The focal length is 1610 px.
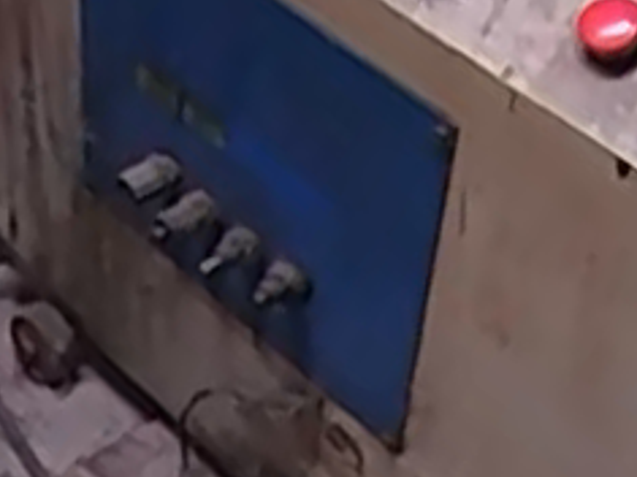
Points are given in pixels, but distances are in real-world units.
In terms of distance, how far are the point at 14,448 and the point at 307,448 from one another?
15.08 inches

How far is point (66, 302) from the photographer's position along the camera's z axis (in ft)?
5.546

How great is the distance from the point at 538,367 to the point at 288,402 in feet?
1.085

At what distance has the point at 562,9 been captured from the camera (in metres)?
1.033

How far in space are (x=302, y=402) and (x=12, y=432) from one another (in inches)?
16.47

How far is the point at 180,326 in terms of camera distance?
59.90 inches

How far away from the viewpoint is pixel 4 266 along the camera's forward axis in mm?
1808

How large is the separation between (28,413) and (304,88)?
2.137 ft

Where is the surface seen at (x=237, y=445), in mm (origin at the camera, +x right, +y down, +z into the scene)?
(-78, 199, 1532)

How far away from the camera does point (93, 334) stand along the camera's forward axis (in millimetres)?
1671

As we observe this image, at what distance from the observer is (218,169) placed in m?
1.345

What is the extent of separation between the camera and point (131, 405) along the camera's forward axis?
5.600ft

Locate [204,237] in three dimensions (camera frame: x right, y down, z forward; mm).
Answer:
(-97, -1, 1375)

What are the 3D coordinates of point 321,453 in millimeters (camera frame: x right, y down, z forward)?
(2, 190, 1409)

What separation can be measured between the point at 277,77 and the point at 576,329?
0.310 m

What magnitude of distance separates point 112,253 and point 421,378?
0.455m

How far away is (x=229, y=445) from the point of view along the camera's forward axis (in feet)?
5.082

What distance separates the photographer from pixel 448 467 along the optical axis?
1264 millimetres
